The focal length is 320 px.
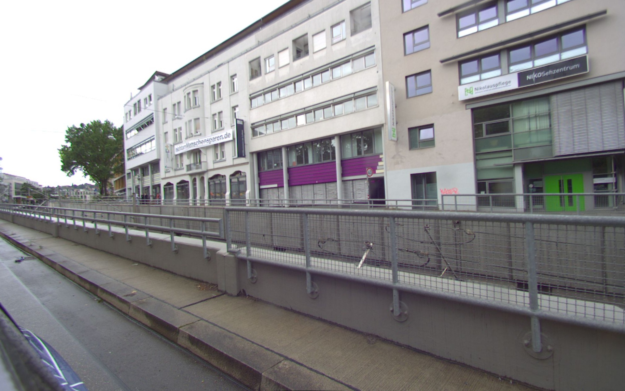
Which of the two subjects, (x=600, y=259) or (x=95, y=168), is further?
(x=95, y=168)

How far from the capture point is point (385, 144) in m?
24.2

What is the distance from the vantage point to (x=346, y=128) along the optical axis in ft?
86.7

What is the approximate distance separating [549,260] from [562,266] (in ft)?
0.92

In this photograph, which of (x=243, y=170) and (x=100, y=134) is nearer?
(x=243, y=170)

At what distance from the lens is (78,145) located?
67310 mm

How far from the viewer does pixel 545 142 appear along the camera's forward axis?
61.1ft

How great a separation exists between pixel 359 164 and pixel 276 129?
14258mm

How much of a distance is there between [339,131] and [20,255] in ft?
72.2

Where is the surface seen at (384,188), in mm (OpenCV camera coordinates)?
(6799, -509, 28599)

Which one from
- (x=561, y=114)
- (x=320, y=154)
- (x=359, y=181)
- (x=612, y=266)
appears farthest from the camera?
(x=320, y=154)

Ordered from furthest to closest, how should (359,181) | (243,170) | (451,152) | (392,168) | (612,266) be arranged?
1. (243,170)
2. (359,181)
3. (392,168)
4. (451,152)
5. (612,266)

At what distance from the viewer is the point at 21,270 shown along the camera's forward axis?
676cm

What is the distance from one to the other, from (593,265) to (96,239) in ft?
40.3

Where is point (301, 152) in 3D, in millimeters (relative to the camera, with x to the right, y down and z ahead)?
(-622, -4524, 35806)

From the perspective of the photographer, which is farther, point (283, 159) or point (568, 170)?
point (283, 159)

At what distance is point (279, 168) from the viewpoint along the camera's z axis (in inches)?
1302

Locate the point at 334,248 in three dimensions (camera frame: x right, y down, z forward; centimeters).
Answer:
(110, 215, 1322)

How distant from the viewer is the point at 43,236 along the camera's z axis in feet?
37.6

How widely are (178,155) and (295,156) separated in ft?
67.9

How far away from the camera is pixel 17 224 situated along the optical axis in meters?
16.6

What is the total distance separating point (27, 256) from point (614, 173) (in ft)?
85.5

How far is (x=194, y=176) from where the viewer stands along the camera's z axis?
41.9m
